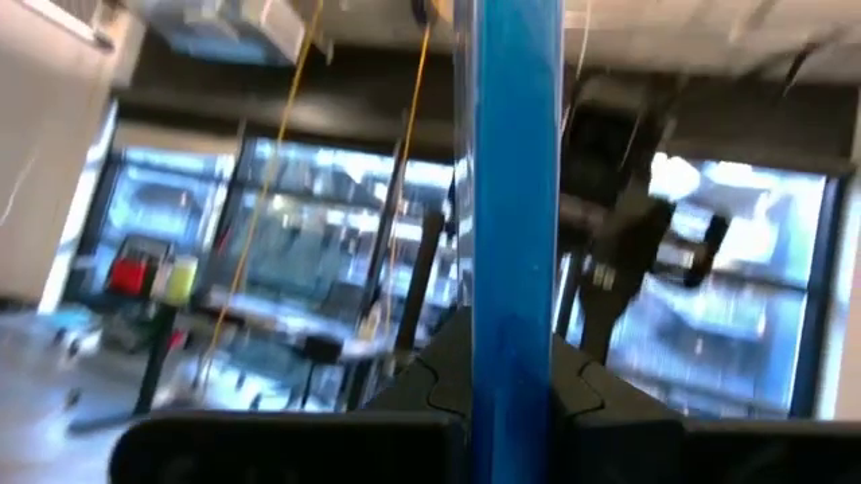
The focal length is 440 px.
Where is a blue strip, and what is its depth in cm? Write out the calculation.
Location: (515, 24)
Endpoints: (475, 242), (554, 242)
Size in the image = 554 − 475 = 79 px
Physical size ≈ 1.1 cm
Distance = focal length × physical size ÷ size in the image = 440 × 1.1 ÷ 79 = 6.1 cm
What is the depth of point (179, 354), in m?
3.522
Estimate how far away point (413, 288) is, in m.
1.136
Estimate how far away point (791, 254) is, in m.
2.873
